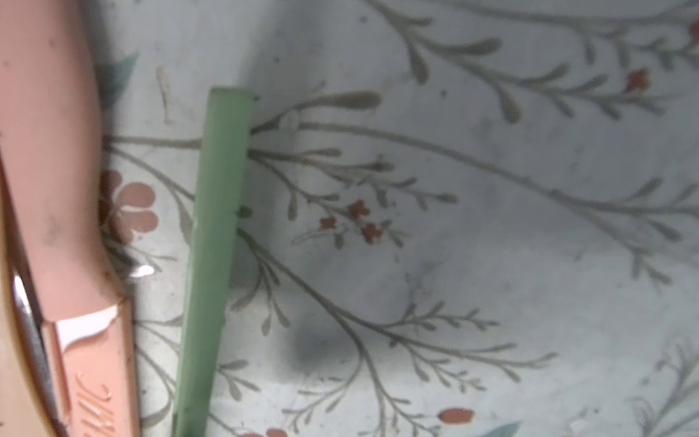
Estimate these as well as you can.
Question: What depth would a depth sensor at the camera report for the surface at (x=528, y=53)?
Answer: about 8.6 cm

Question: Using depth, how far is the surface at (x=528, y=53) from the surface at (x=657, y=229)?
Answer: about 4.5 cm

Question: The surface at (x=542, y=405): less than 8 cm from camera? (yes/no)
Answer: no

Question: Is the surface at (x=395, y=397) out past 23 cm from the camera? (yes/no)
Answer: no

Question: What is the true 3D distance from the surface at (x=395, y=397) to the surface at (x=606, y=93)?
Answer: about 7.4 cm

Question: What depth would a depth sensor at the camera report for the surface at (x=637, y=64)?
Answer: about 9.0 cm

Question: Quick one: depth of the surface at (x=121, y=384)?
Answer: about 9.3 cm

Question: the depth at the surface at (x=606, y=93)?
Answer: about 9.1 cm

